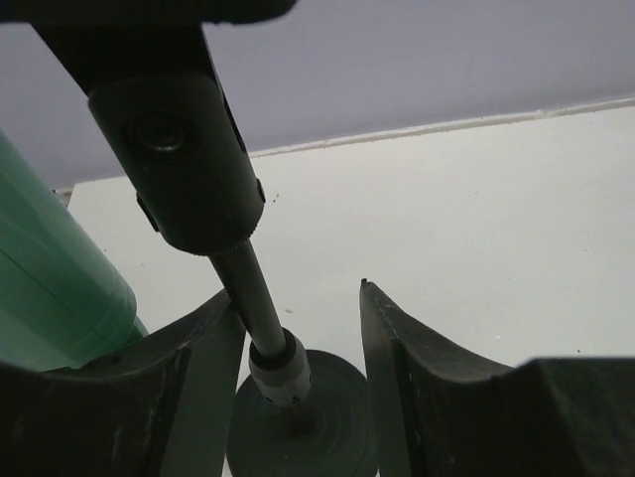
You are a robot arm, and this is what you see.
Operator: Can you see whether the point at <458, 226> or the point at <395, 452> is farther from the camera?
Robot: The point at <458, 226>
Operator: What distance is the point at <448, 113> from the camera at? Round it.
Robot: 47 centimeters
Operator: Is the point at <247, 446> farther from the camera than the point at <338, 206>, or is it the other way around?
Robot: The point at <338, 206>
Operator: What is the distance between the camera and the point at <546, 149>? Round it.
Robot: 43 centimeters
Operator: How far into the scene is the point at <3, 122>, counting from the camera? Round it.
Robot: 38 centimeters
